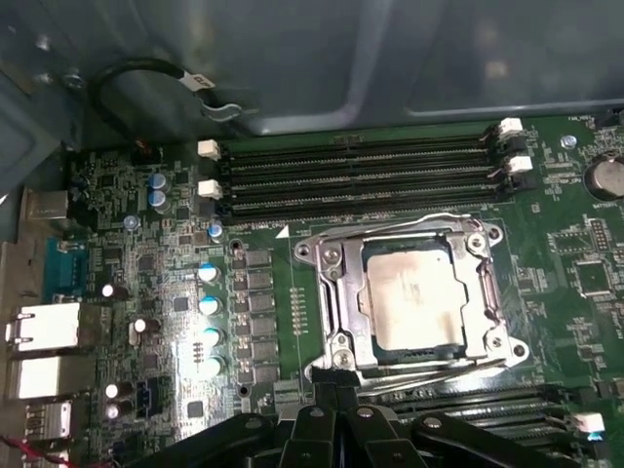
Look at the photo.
[request] Give me the range from the camera to the green motherboard seen at (146,215). (in millimeters) Answer in JSON.
[reply] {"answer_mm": 191}
[request] How do the spot at (27,52) and the cpu seen at (415,296) compare, which is closer to the camera? Answer in JSON.
[reply] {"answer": "spot at (27,52)"}
[request] How much distance separates the camera from the spot at (446,352)? (in millimeters) Answer in JSON.
[reply] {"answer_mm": 176}
[request] Give me the range from the camera to the spot at (487,261). (in millimeters) Answer in JSON.
[reply] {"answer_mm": 184}
[request] From where this photo was taken, how far away is the spot at (579,375)? (in millimeters) Answer in JSON.
[reply] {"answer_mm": 177}
[request] What's the depth to the spot at (66,91)? (in millimeters) Answer in JSON.
[reply] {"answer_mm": 149}
